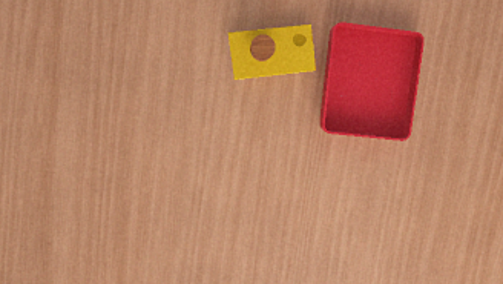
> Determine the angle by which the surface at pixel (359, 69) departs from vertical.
roughly 90°
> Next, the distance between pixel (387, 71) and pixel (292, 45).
roughly 3.5 inches
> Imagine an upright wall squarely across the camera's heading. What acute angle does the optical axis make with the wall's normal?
roughly 84°
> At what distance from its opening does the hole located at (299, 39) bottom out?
roughly 0.2 inches
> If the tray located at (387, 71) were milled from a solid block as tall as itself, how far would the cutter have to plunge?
roughly 0.6 inches
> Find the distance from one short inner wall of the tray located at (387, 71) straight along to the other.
roughly 3.5 inches
